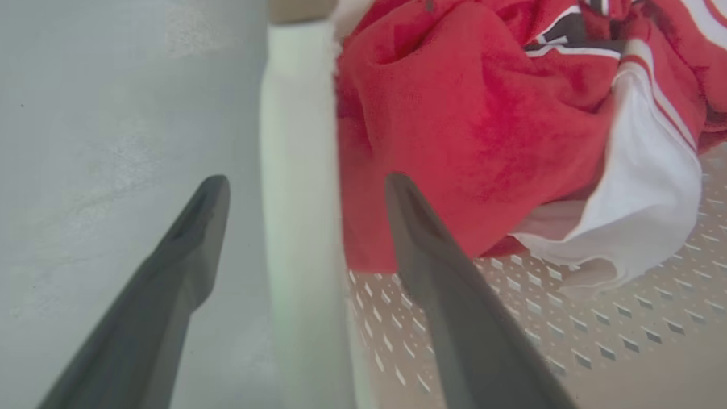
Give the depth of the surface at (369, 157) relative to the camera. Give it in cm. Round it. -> Approx. 17 centimetres.
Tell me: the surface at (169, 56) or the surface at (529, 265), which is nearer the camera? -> The surface at (169, 56).
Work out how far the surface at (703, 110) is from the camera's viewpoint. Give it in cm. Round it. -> Approx. 22 centimetres.
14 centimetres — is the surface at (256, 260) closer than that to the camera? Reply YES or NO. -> NO.
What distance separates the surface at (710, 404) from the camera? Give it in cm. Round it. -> Approx. 19 centimetres.
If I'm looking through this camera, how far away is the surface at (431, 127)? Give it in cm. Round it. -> Approx. 17 centimetres.
